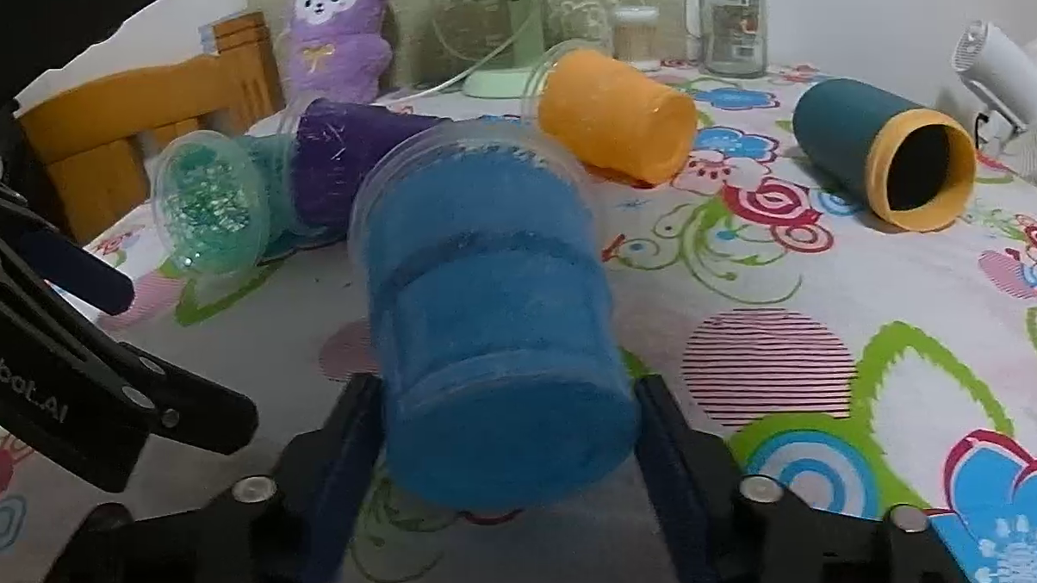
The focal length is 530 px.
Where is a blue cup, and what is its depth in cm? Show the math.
Position in the image: (474, 226)
Edges: (372, 337), (608, 290)
Apparent span = sqrt((608 - 372)^2 + (337 - 290)^2) = 241 px
Real span ≈ 5.3 cm
Depth = focal length * real span / apparent span = 530 * 5.3 / 241 = 11.7 cm
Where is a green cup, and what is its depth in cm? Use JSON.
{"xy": [847, 145], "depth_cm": 21.8}
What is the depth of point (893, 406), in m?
0.120
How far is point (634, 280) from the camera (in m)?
0.200
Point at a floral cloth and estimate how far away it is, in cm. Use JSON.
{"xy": [736, 297], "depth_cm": 18.0}
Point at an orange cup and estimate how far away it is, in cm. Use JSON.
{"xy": [622, 121], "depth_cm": 26.2}
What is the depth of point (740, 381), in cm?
14.3
